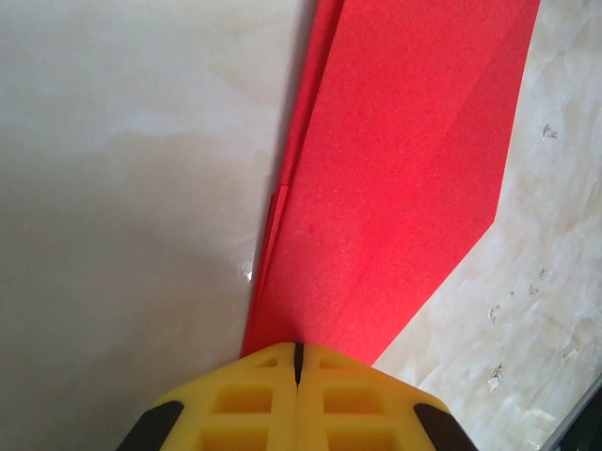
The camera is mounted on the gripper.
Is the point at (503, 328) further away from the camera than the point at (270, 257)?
Yes
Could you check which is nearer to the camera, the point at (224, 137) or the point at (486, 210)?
The point at (224, 137)
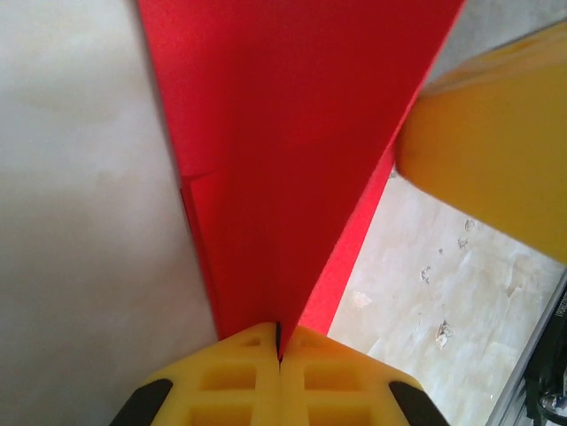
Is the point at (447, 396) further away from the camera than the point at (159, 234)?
Yes
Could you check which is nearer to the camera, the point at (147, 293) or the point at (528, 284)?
The point at (147, 293)
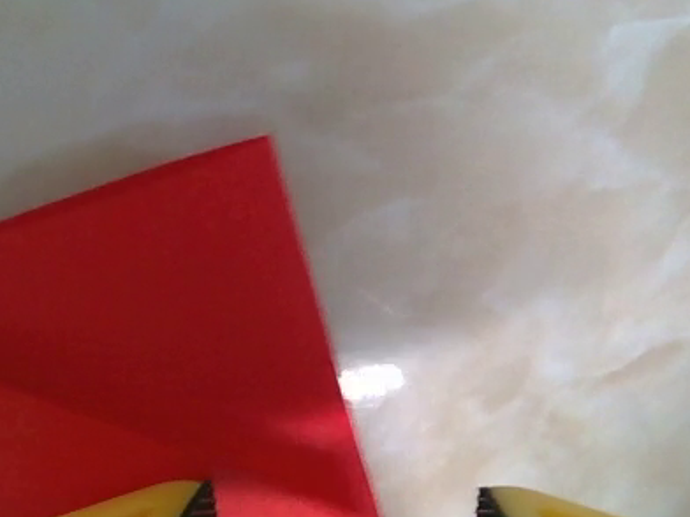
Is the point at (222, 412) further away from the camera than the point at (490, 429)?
No
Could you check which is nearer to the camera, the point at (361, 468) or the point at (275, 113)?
The point at (275, 113)
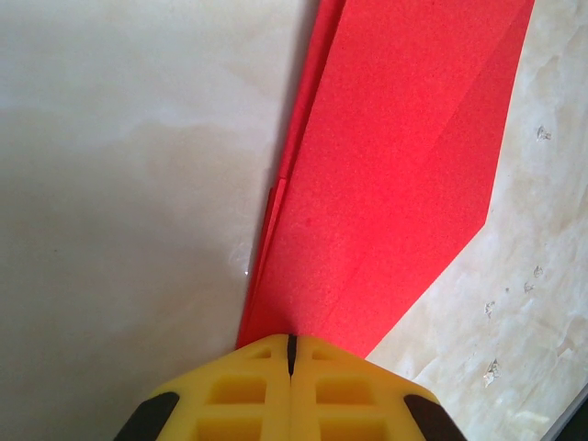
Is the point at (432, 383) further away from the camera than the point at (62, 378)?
Yes
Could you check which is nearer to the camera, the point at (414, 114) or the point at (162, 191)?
The point at (162, 191)
